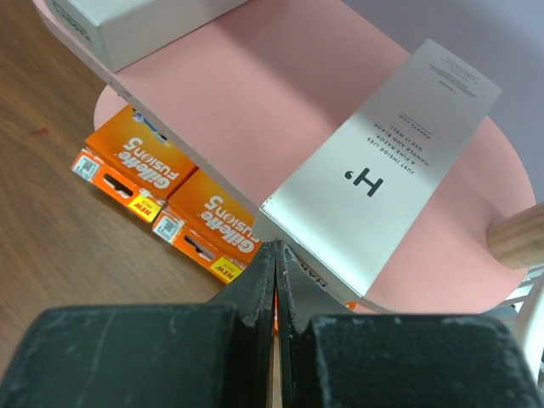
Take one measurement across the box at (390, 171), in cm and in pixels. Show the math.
Real span ~ 5.5 cm
Endpoints: (337, 130), (427, 200)
Apparent span = sqrt((427 - 337)**2 + (200 - 130)**2) = 114 px
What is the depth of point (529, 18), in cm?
31.9
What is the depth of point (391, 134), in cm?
17.0
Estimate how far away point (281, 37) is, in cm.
23.1
